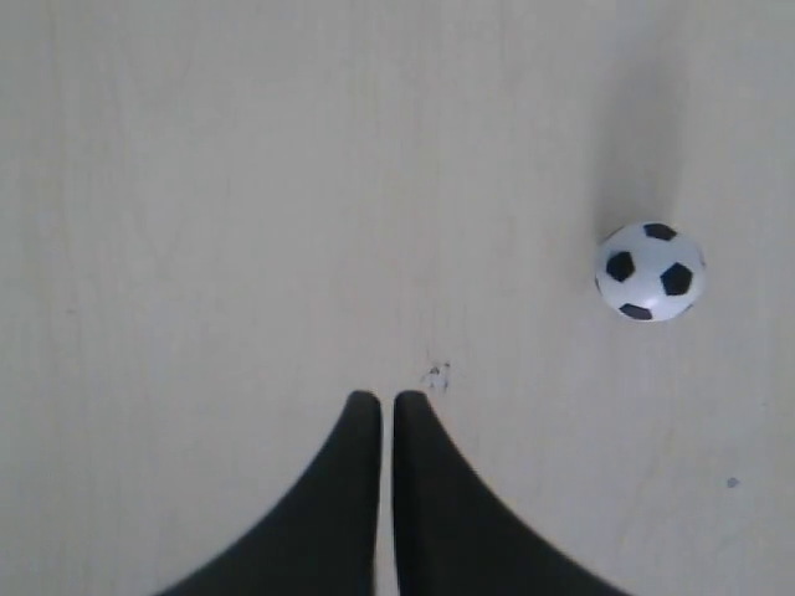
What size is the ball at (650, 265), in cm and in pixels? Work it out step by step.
Real size ≈ 3.3 cm
Endpoints: (650, 221), (650, 320)
Apparent size = 320 - 221 = 99 px
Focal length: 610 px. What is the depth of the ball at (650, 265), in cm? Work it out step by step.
Distance from the camera = focal length × real size / apparent size = 610 × 3.3 / 99 = 20.3 cm
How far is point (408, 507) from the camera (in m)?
0.08
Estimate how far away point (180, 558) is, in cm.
23.1
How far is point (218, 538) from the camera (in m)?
0.23
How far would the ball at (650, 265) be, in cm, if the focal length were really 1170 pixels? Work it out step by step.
Distance from the camera = focal length × real size / apparent size = 1170 × 3.3 / 99 = 39.0 cm
